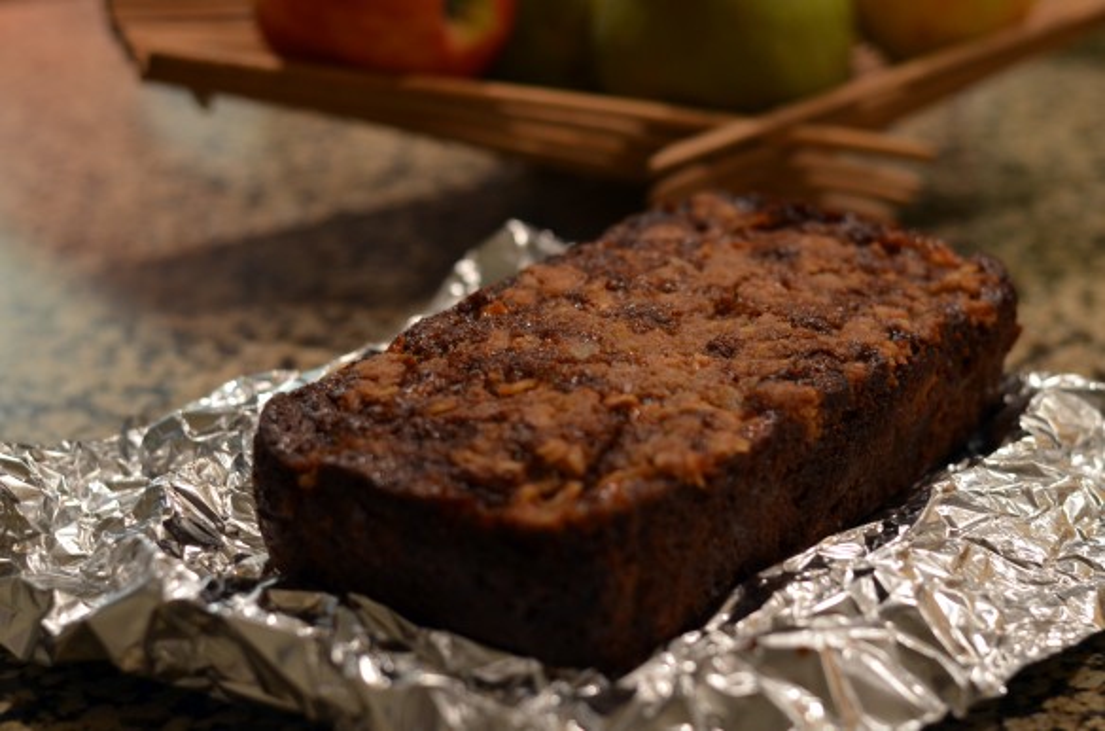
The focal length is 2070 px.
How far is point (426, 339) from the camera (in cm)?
52.0
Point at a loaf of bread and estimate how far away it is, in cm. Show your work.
Position in the image: (636, 423)
Edge pixels: (267, 542), (1011, 303)
Apparent span = √((1011 − 267)² + (542 − 303)²) = 781 px
Actual span ≈ 18.5 cm
Distance from the camera = focal length × actual span / apparent span = 2070 × 18.5 / 781 = 49.0 cm
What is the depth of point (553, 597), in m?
0.449
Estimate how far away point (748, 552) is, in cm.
48.9
